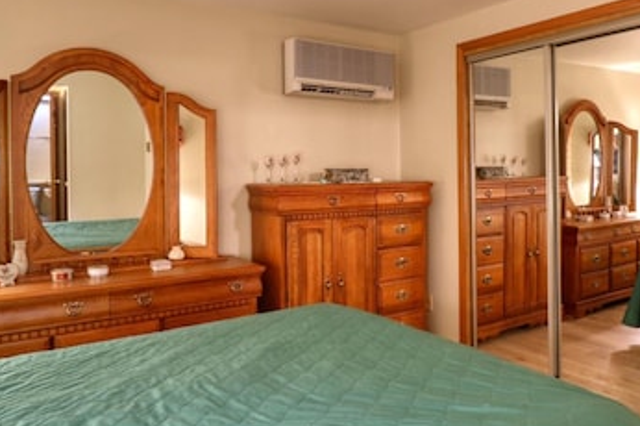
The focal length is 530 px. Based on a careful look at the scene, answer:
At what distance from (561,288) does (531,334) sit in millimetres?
450

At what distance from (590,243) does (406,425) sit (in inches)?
90.8

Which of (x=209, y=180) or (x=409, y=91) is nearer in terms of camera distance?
(x=209, y=180)

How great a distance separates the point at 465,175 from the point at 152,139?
207cm

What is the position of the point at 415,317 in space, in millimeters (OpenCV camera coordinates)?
(703, 742, 3805)

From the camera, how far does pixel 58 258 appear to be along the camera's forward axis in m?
3.05

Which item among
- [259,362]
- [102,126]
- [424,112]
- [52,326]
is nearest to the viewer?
[259,362]

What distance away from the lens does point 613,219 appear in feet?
9.57

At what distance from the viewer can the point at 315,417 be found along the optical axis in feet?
4.31

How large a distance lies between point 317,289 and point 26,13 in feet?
7.35

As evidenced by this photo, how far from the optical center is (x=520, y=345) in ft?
11.5

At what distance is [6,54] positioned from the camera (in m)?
2.93

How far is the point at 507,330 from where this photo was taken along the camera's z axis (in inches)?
143

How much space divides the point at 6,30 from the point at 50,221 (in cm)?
103

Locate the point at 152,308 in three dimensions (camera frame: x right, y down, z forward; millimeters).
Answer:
(-844, 482, 2881)

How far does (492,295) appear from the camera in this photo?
12.0 feet

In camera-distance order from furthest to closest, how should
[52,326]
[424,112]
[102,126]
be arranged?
1. [424,112]
2. [102,126]
3. [52,326]

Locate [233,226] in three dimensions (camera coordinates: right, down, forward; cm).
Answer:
(-55, 8, 359)

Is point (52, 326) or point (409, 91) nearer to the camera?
point (52, 326)

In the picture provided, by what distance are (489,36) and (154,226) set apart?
244 centimetres

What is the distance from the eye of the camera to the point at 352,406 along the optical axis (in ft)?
4.45

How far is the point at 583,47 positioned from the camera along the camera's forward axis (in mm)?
2893

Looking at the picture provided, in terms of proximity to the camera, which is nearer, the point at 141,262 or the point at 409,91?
the point at 141,262
